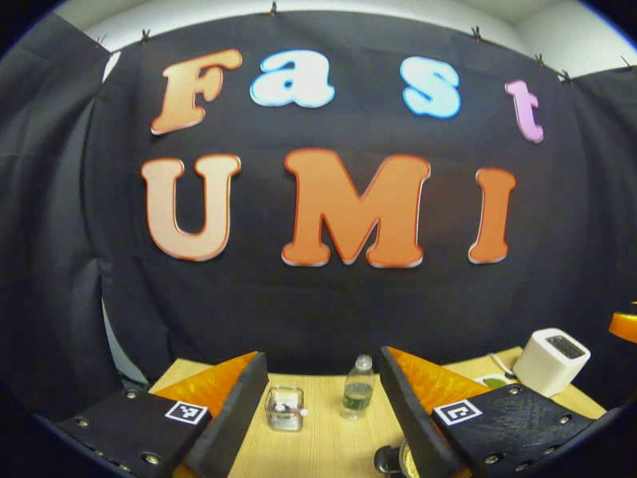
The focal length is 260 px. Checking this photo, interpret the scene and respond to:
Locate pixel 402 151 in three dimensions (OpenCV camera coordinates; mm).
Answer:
(152, -180, 425)

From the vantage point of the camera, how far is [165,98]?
15.47 inches

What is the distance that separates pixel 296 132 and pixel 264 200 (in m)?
0.152

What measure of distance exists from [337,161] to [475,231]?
0.337 meters

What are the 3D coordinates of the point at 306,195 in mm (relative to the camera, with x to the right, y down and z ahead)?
(-21, -86, 445)

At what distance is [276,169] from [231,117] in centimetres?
14.6

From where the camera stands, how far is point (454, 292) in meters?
0.497

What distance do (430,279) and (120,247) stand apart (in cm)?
72.0

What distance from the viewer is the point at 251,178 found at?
441 millimetres

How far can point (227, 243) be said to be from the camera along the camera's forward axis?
1.567 feet

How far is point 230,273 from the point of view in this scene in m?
0.492

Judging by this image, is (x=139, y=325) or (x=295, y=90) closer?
(x=295, y=90)

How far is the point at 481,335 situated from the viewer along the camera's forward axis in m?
0.545

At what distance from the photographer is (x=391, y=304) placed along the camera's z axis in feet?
1.686

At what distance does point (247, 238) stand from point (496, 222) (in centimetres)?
52.3

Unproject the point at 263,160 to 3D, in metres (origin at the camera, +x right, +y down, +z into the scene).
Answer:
(-0.098, -0.159, 0.433)

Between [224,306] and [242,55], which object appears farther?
[224,306]

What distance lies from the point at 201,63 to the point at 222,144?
226 millimetres

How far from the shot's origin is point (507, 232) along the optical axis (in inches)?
18.41

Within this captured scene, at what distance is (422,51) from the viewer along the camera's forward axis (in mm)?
347
